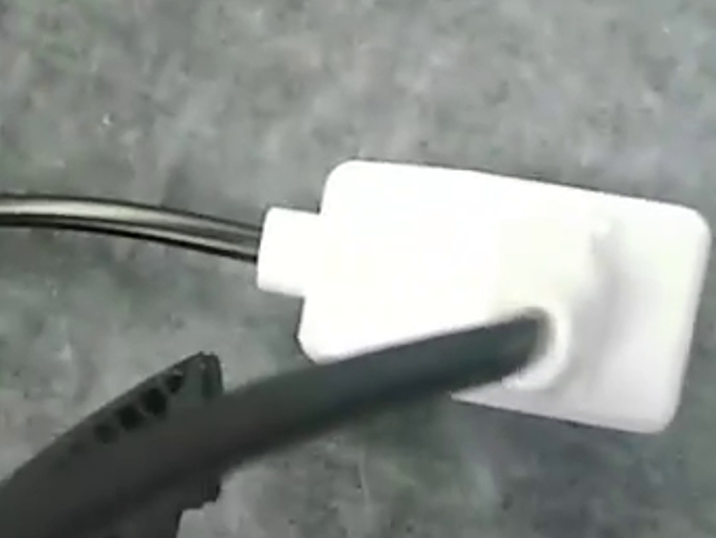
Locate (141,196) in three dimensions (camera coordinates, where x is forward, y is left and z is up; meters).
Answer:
(0.140, 0.032, 0.011)

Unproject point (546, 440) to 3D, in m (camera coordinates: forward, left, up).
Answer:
(0.142, -0.028, -0.025)

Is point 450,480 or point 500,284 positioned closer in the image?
point 500,284

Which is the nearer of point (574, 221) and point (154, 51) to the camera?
point (574, 221)

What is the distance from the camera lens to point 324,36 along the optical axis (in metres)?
0.143

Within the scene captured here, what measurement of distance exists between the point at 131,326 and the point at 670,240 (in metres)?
0.076

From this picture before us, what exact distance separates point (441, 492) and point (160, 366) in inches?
1.79

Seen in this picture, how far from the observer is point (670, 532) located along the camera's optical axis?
14.3 centimetres

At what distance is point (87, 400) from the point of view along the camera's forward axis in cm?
13.9

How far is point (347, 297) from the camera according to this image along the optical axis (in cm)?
12.2

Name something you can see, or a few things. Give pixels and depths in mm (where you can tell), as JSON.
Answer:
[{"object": "black cable", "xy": [240, 419]}, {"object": "white outlet socket", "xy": [507, 284], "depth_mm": 118}]

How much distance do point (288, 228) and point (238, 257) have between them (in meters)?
0.017

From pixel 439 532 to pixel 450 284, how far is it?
1.67 inches

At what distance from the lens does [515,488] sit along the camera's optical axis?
142 millimetres

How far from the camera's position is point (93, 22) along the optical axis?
141mm

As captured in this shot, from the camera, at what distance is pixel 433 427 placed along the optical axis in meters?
0.141

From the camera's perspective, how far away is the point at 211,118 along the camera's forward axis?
0.463ft
